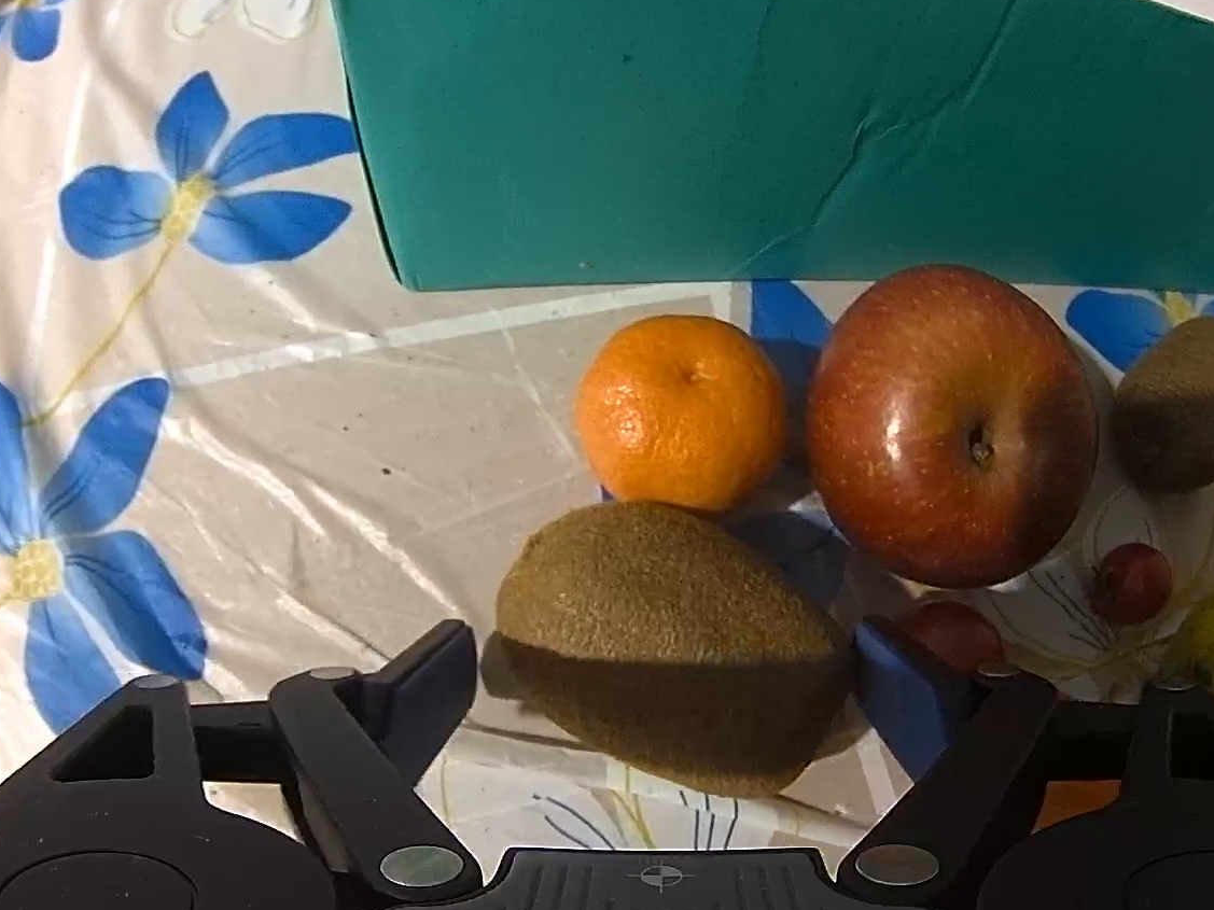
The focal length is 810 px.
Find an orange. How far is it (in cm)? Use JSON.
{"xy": [677, 414], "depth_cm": 15.9}
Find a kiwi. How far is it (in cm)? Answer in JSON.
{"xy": [658, 638], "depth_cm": 12.4}
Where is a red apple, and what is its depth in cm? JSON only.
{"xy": [952, 423], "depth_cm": 14.6}
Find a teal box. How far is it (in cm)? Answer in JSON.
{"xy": [766, 59], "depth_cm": 13.8}
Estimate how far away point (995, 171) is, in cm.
17.3
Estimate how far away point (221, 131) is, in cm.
21.6
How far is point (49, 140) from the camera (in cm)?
20.9
